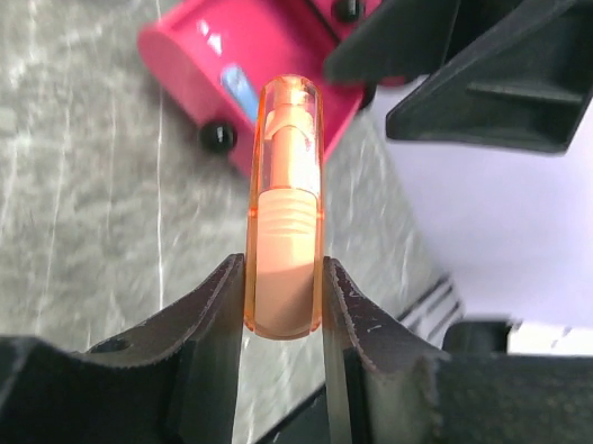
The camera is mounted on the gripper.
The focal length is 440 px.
How much farther point (158, 279) is than the highlighter seen at (284, 206) from the camera: 19.0 cm.
The front-to-back separation from point (540, 143) back to point (360, 27) is 3.7 cm.
Out of point (293, 152) and point (458, 187), the one further from the camera is point (458, 187).
As for point (532, 296) and point (257, 420), the farther away is point (532, 296).
